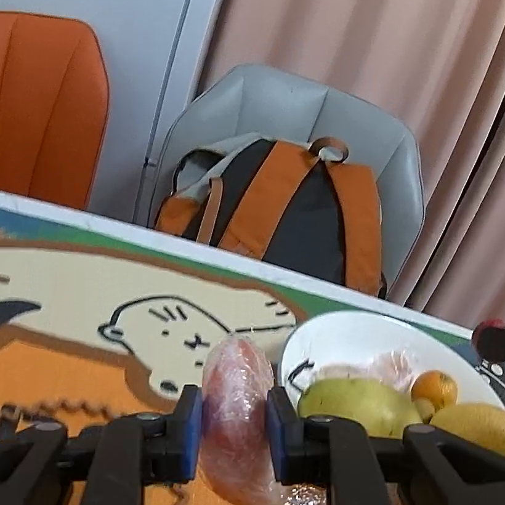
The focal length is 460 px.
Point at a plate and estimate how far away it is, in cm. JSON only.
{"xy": [339, 337], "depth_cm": 35.9}
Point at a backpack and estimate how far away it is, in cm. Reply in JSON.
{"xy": [280, 204], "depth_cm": 69.1}
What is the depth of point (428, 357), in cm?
37.4
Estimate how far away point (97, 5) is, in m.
0.82
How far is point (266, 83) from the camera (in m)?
0.79
